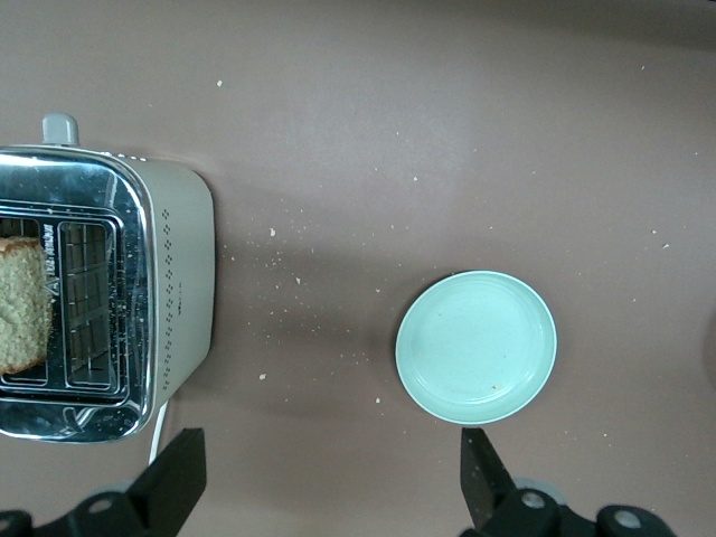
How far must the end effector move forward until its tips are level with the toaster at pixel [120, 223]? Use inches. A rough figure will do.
7 in.
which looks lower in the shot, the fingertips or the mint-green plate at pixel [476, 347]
The fingertips.
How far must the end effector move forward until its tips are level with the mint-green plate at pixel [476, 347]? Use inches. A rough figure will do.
15 in.
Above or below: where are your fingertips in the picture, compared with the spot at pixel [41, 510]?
Above.
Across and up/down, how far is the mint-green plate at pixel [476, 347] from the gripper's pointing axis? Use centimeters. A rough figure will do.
Right 15 cm, then down 6 cm.
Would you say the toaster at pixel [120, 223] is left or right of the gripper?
Left.
